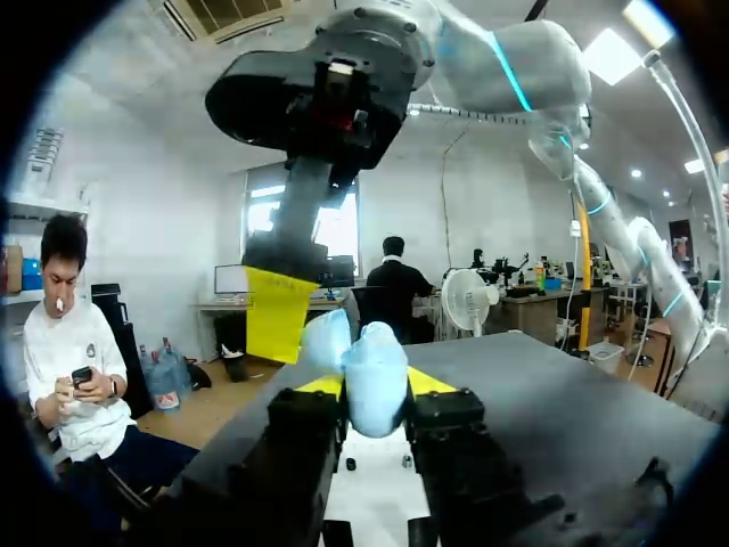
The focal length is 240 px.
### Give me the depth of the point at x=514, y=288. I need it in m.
Approximately 1.614 meters.

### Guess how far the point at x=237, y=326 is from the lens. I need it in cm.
About 258.1 centimeters from the camera.

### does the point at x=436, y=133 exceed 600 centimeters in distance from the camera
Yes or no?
no

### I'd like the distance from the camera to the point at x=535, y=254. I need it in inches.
The camera is 101.8 inches from the point at x=535, y=254.

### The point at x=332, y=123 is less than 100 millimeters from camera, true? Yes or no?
yes

